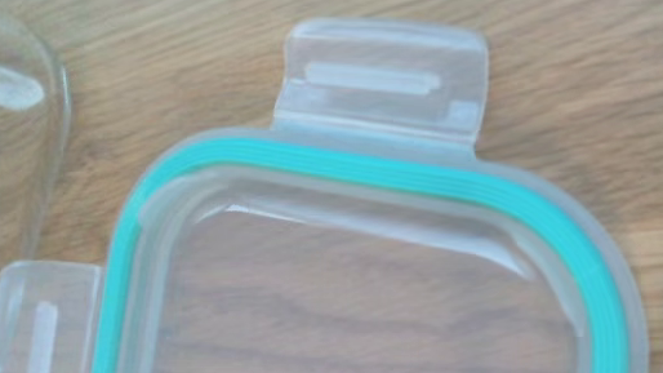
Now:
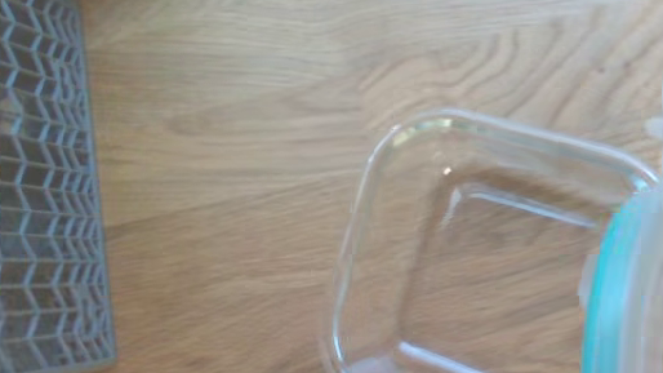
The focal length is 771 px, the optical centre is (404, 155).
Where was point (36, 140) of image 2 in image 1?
out of view
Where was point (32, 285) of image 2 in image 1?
out of view
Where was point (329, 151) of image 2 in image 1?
out of view
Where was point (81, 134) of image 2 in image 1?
out of view
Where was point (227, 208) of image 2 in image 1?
out of view
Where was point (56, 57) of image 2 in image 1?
out of view
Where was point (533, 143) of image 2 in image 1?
out of view
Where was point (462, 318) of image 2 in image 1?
out of view
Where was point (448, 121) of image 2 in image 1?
out of view
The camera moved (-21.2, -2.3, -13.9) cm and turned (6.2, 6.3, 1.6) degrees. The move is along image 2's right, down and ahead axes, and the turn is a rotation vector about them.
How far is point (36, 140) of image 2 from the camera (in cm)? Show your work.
Same point in image 1: out of view, so can't triangulate
Depth by eye ≈ 38.6 cm
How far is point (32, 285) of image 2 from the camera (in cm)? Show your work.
Same point in image 1: out of view, so can't triangulate
Depth by eye ≈ 36.1 cm
